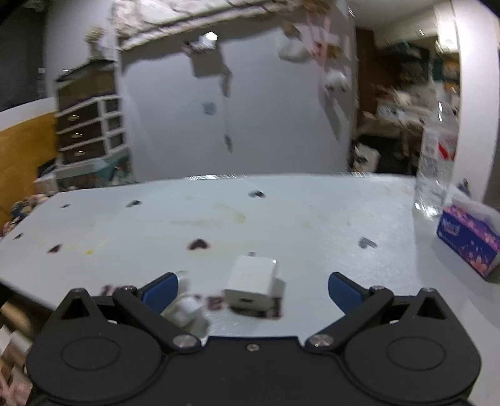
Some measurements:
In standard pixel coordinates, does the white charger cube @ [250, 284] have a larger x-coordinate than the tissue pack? no
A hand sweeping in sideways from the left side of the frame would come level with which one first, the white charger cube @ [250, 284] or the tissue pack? the white charger cube
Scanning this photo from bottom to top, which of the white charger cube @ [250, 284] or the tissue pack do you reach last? the tissue pack
